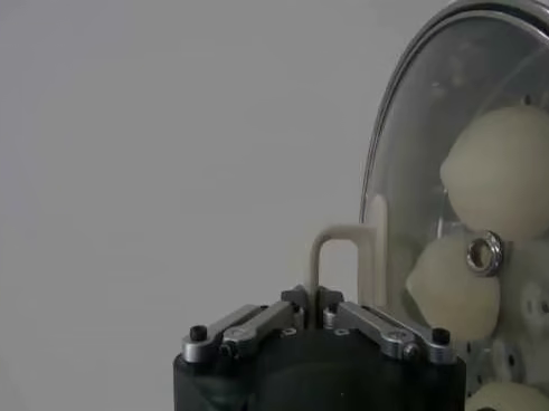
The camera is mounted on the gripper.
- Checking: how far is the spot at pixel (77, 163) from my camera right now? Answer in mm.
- 498 mm
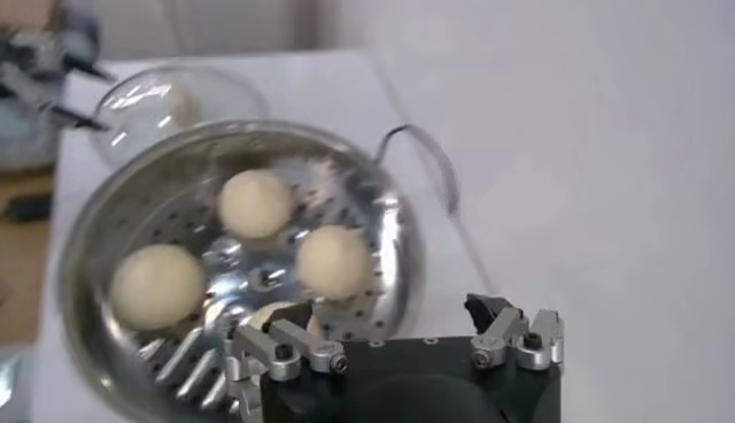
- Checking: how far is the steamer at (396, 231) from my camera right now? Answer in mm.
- 386 mm
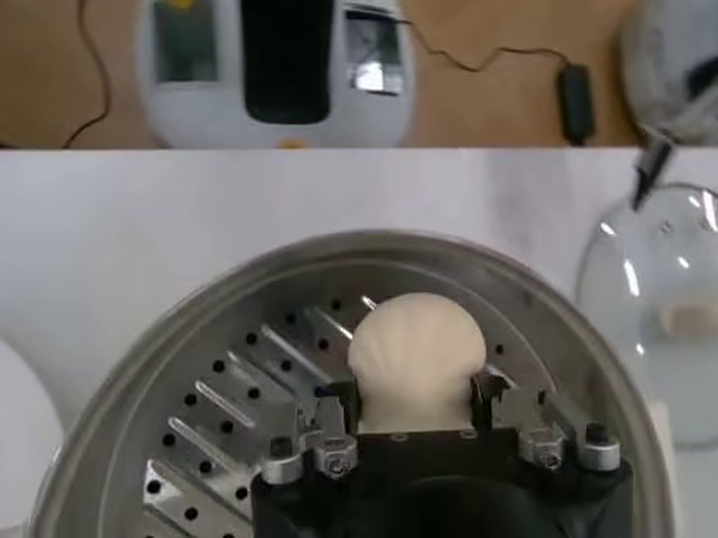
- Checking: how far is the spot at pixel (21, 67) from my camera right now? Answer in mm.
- 1080 mm
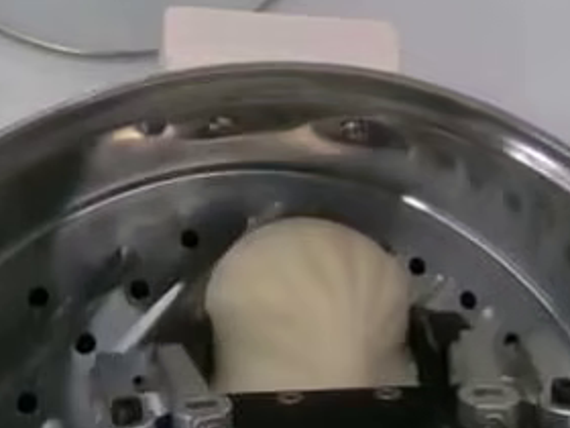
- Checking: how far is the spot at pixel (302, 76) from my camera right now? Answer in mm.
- 191 mm
